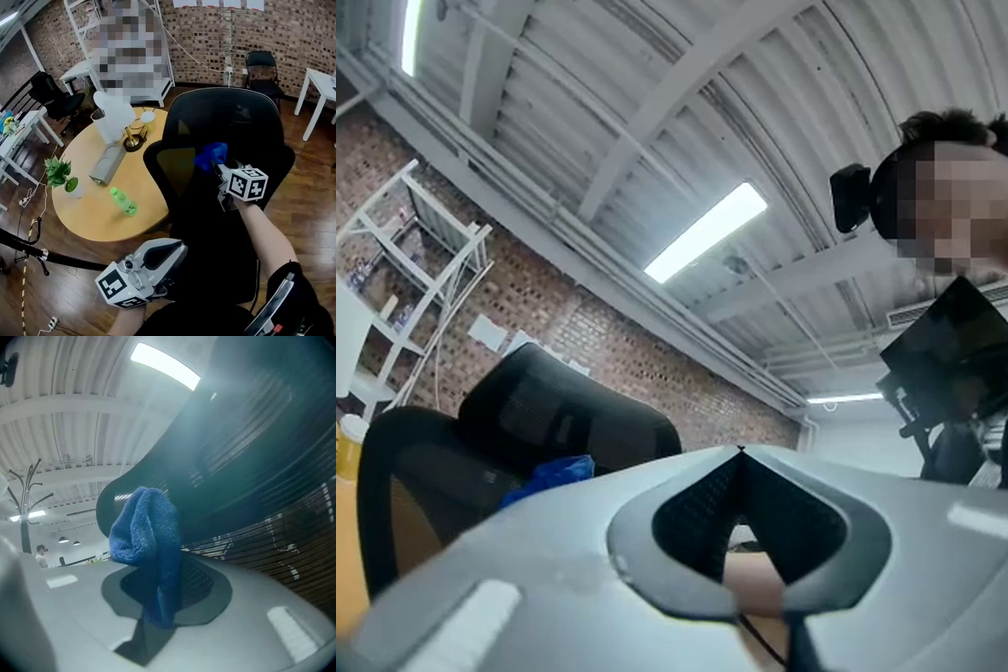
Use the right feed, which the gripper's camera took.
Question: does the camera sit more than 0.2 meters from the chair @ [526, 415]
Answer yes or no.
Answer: yes

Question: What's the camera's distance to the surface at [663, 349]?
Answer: The depth is 2.87 meters.

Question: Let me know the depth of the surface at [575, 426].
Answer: 0.35 meters, roughly.

